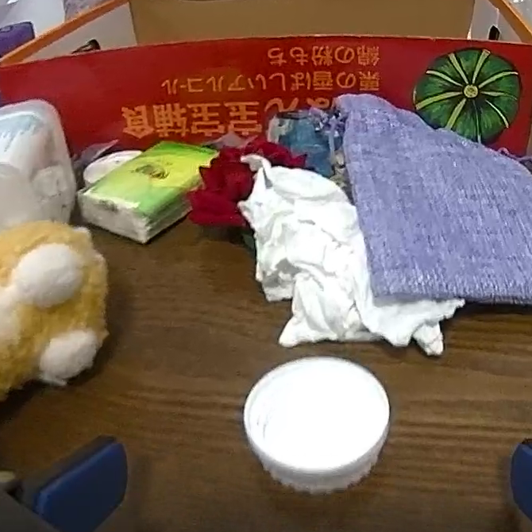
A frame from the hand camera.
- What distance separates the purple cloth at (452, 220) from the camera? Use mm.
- 224 millimetres
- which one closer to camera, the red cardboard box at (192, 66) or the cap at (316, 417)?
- The cap
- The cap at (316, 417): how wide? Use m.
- 0.039 metres
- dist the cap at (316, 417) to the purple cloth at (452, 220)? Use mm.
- 103 millimetres
